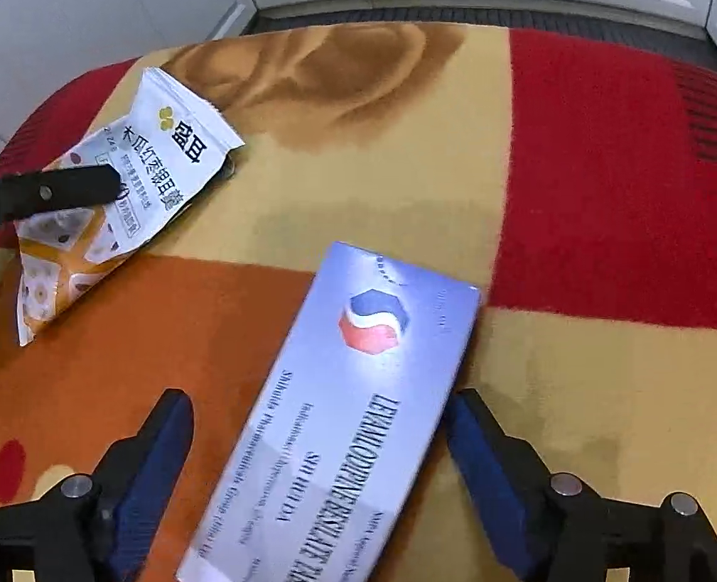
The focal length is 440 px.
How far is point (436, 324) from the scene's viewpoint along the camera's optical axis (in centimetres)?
11.7

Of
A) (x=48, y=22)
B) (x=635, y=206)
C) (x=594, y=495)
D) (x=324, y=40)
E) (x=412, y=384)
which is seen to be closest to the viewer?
(x=594, y=495)

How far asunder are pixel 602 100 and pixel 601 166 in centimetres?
4.1

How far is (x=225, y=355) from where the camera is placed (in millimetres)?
144

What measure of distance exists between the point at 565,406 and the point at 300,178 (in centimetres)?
12.8

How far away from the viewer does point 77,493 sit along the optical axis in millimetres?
65

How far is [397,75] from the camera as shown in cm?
18.7

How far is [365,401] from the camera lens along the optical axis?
0.111 m

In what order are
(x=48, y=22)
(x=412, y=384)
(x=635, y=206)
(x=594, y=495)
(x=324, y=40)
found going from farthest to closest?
(x=48, y=22) → (x=324, y=40) → (x=635, y=206) → (x=412, y=384) → (x=594, y=495)

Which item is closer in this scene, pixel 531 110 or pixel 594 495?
pixel 594 495

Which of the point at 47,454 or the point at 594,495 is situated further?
the point at 47,454

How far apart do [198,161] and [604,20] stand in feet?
4.204

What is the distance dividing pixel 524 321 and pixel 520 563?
76 millimetres

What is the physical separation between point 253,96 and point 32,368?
17.6 centimetres

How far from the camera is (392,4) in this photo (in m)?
1.089

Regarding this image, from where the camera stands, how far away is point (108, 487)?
0.069 m

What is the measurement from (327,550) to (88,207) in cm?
17.2

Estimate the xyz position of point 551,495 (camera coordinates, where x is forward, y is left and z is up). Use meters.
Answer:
(0.073, -0.039, -0.039)

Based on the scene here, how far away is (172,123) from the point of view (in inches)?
7.10

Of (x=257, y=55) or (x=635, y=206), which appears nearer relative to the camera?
(x=635, y=206)

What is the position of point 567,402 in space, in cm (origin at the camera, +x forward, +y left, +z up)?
(11.3, -6.1, -3.2)

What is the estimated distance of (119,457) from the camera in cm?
7.9

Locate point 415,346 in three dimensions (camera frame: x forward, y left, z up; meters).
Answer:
(0.115, -0.015, -0.015)
